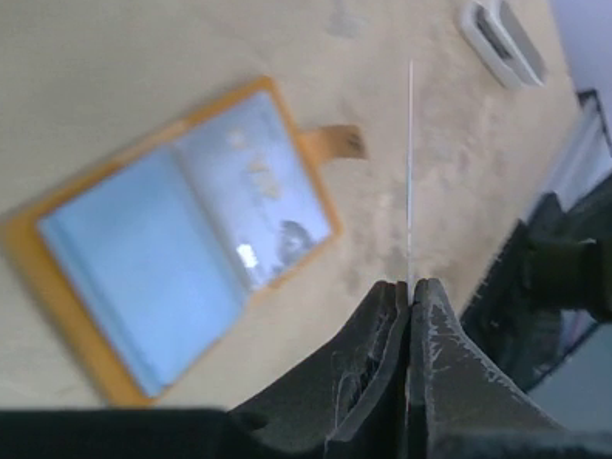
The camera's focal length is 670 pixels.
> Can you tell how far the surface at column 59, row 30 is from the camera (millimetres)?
roughly 303 mm
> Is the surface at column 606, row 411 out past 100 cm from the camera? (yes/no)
no
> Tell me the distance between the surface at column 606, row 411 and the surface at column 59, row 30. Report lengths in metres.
roughly 0.704 m
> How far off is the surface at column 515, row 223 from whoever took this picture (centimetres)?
roughly 60.4 cm
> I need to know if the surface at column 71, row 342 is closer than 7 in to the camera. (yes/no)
no
